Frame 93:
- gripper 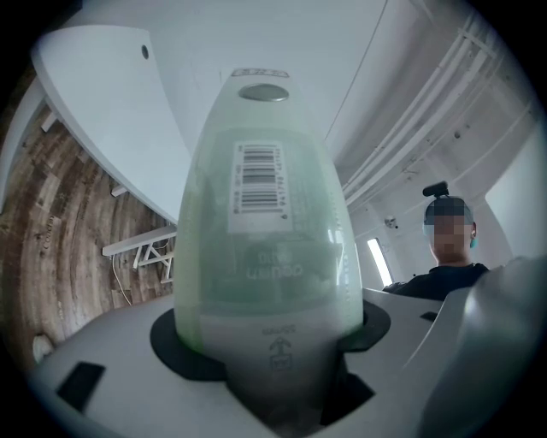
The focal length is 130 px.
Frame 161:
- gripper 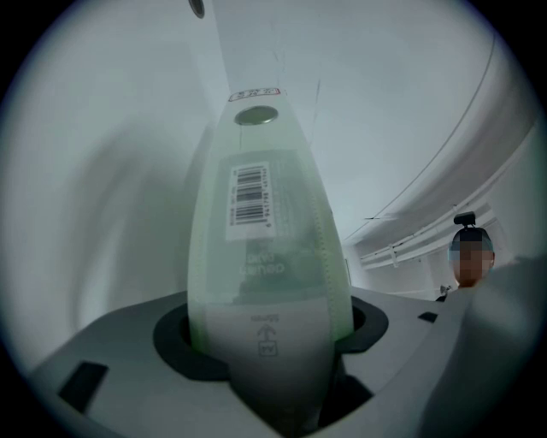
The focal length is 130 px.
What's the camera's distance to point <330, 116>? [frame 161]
0.47 m
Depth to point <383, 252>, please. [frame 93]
1.68 m
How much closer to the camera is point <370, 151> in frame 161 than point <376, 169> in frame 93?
0.74 m
